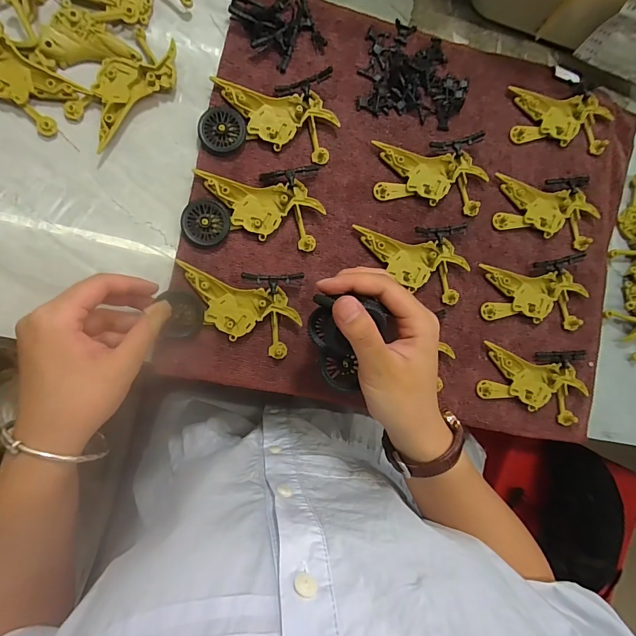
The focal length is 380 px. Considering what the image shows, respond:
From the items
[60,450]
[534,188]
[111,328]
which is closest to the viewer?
[60,450]

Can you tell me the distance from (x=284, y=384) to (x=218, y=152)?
0.199m

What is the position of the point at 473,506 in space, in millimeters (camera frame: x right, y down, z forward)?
(109, 132, 269)

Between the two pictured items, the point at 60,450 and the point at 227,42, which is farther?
the point at 227,42

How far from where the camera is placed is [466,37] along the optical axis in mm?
361

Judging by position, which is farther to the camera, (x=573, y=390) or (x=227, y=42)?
(x=573, y=390)

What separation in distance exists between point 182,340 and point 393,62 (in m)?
0.298

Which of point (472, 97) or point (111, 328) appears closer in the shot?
point (111, 328)

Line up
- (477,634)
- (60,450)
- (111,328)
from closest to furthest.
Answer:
1. (477,634)
2. (60,450)
3. (111,328)

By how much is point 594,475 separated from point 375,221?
26.03 inches

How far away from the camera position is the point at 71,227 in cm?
29.9

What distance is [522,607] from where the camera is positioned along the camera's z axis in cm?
19.5

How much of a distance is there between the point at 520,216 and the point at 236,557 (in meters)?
0.349

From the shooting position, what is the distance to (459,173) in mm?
340

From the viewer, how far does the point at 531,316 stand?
0.351 metres

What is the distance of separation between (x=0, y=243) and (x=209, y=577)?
0.933 feet

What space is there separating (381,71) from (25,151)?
0.981 feet

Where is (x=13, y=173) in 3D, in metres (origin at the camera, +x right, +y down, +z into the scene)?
(-0.235, -0.112, 0.295)

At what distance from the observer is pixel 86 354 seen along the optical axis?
233 mm

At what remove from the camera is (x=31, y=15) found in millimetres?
298

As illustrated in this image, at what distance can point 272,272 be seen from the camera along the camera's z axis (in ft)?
1.036

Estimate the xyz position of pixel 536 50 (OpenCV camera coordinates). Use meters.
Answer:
(0.212, -0.260, 0.372)

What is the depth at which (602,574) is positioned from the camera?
0.611 m
